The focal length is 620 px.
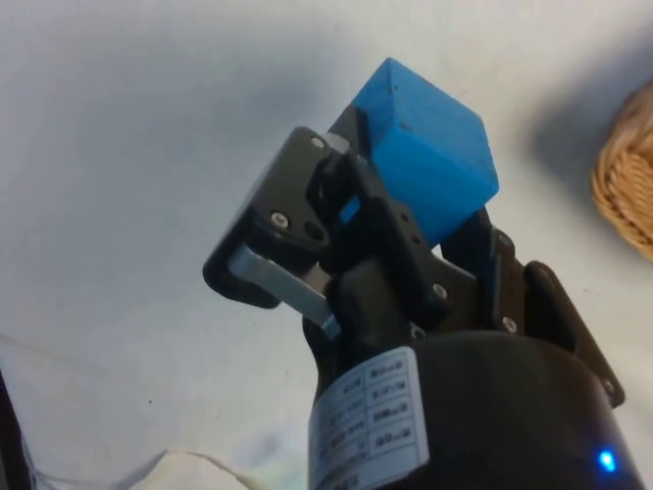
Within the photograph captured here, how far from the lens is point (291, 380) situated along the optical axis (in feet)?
1.826

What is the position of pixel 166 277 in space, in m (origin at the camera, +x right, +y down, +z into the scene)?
(-0.120, 0.016, 0.460)

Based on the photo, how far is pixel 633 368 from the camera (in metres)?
0.556

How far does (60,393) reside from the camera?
22.07 inches

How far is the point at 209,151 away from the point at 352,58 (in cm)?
10.5

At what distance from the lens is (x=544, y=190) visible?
412mm

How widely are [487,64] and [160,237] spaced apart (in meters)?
0.241

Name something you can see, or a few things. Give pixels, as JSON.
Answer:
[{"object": "cube", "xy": [429, 157]}]

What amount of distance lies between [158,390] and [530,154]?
14.79 inches

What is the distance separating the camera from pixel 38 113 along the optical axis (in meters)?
0.362

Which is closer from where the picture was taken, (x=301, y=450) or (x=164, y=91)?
(x=164, y=91)

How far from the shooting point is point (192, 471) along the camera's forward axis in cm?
64.6

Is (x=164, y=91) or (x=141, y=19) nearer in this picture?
(x=141, y=19)

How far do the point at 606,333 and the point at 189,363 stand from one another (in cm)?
35.3

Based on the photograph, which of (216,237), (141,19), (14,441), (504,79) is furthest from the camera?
(14,441)

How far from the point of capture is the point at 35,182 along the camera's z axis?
397 millimetres

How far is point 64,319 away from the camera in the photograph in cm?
49.1

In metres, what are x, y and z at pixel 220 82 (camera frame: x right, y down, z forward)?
(-0.061, -0.098, 0.351)
